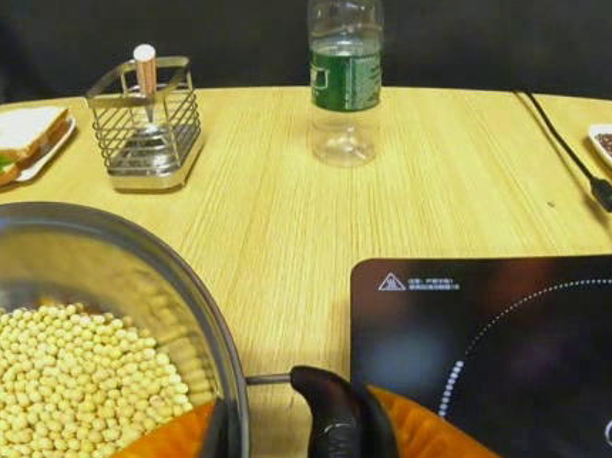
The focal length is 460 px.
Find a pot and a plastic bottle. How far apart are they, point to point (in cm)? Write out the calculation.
Pot: pixel (7, 296), depth: about 24.2 cm
Plastic bottle: pixel (343, 49), depth: about 37.6 cm
Difference in the image plane: about 31.2 cm
Depth difference = 37.6 - 24.2 = 13.4 cm
Distance = sqrt(difference in the image plane^2 + depth difference^2) = sqrt(31.2^2 + 13.4^2) = 34.0 cm
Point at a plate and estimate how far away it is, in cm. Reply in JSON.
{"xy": [53, 151], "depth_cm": 48.8}
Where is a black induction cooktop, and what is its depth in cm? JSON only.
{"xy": [595, 389], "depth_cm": 16.9}
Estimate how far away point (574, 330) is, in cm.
20.3
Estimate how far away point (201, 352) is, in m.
0.172
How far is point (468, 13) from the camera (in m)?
0.580
